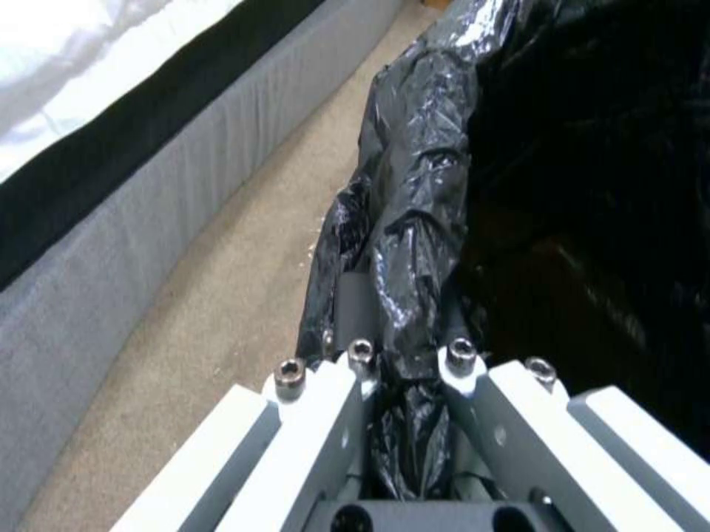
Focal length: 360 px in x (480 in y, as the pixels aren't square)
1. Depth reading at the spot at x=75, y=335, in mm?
The depth is 410 mm.
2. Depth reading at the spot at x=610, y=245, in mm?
The depth is 215 mm.
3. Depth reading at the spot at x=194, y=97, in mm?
The depth is 526 mm.
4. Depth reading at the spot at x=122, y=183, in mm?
The depth is 443 mm.
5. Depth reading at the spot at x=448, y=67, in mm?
The depth is 136 mm.
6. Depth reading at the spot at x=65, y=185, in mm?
The depth is 371 mm.
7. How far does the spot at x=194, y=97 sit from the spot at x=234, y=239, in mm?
Just about 212 mm.
